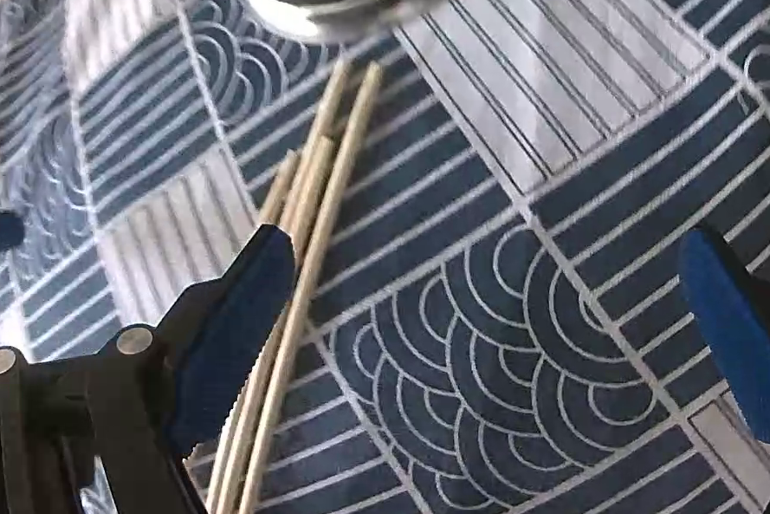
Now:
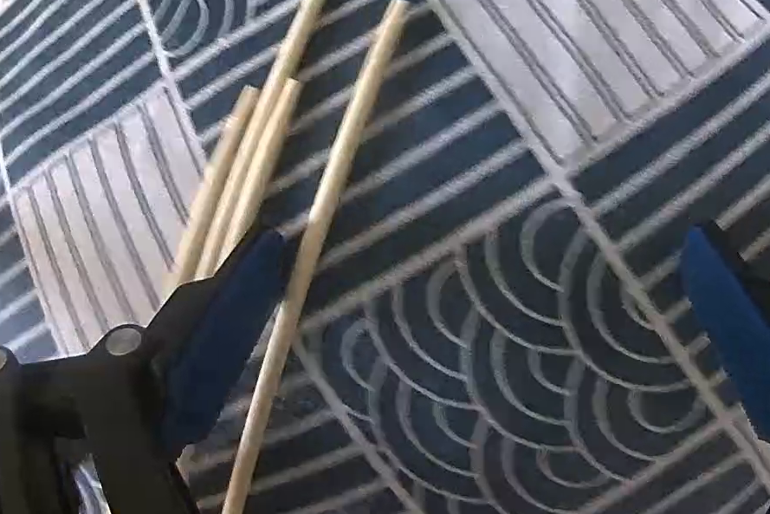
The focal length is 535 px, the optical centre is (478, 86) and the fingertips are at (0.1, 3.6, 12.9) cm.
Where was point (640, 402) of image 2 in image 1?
[600, 397]
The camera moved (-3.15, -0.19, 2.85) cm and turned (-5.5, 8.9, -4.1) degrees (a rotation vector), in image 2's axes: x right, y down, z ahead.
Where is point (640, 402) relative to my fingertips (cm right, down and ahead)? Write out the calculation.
In image 1: (600, 397)
Lens distortion: too large to triangulate
Depth ≈ 10.5 cm
Right of the camera ≈ 3.8 cm
Down from the camera ≈ 7.4 cm
From the fingertips = (right, down, depth) − fingertips = (3.8, 7.4, 10.5) − (0.1, 3.6, 12.9) = (3.7, 3.8, -2.4) cm
Between the fingers? no
